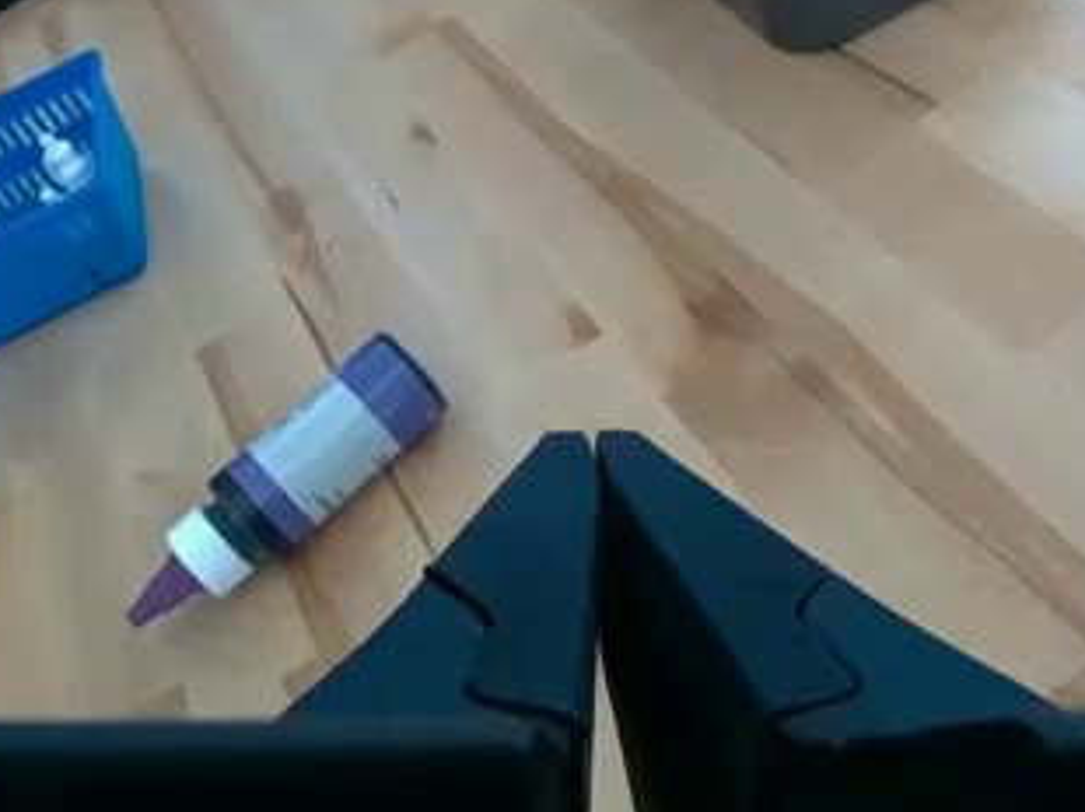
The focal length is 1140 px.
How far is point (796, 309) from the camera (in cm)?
36.6
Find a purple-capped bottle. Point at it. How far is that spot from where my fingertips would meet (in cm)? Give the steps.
Where the fingertips would meet: at (622, 498), depth ≈ 10.9 cm
Purple-capped bottle: at (365, 414), depth ≈ 36.1 cm
Ahead = object depth - fingertip depth = 36.1 - 10.9 = 25.2 cm
Right of the fingertips ≈ -5.7 cm
Down from the fingertips ≈ 1.6 cm
Distance = √(ahead² + right² + down²) = √(25.2² + (-5.7)² + 1.6²) = 25.9 cm
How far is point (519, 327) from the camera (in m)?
0.402
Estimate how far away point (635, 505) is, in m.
0.086
